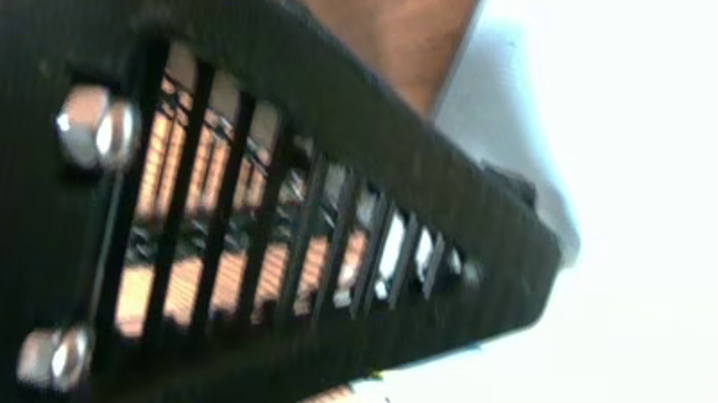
Is the point at [394, 154] located more distant from the camera compared to the point at [523, 273]? nope
What depth does the camera see the point at [464, 79] at? A rough figure will do. Say it as you would aloud. twelve centimetres
I'd like the distance from the camera to the point at [563, 147]. A rough figure will do. Say it as you would aloud. ten centimetres
dist the point at [210, 393] to the point at [450, 171]? A rough figure will do. Say it as you would aloud. four centimetres
closer one? the point at [450, 171] / the point at [600, 366] the point at [450, 171]
